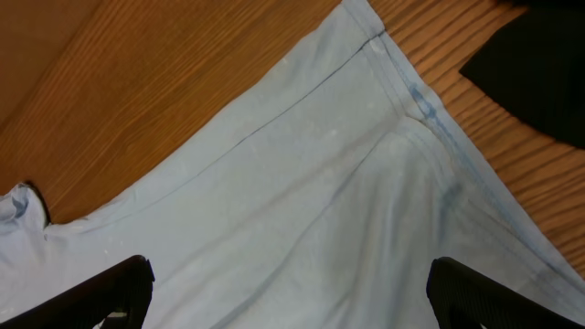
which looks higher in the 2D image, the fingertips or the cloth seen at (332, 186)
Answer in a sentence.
The cloth seen at (332, 186) is higher in the 2D image.
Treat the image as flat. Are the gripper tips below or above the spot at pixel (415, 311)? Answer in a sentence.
In the image, the gripper tips are above the spot at pixel (415, 311).
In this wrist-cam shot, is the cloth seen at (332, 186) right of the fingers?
Yes
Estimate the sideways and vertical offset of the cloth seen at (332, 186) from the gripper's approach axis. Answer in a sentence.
In the gripper's frame, pointing the fingers straight at the cloth seen at (332, 186) calls for a shift of 3.5 cm right and 5.2 cm down.
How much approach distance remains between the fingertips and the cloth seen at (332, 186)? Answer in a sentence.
In the gripper's forward direction, the gap from the tips to the cloth seen at (332, 186) measures 15.0 cm.
